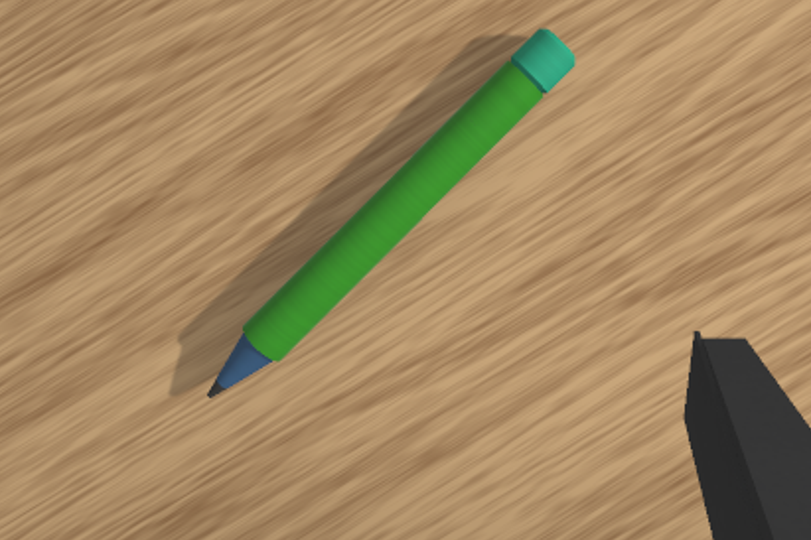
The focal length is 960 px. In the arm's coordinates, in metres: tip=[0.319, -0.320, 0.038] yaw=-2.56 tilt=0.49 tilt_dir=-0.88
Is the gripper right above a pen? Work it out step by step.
Pen: pixel (397, 205)
Going straight down, the gripper lands at: (376, 284)
Offset right in the image ≈ 0.006 m
Offset up in the image ≈ 0.016 m
Image right, in the arm's axes = (cos(yaw), sin(yaw)) = (cos(-2.56), sin(-2.56)) = (-0.836, -0.549)
Image up, in the arm's axes = (-sin(yaw), cos(yaw)) = (0.549, -0.836)
Move = offset right · image right + offset up · image up = 0.006 · (-0.836, -0.549) + 0.016 · (0.549, -0.836) = (0.004, -0.017) m
New position = tip + move = (0.319, -0.320) + (0.004, -0.017) = (0.323, -0.337) m
Length of the move = √(0.004² + (-0.017)²) = 0.017 m
Lined up (within 0.02 m)? 0.017 < 0.02, so yes
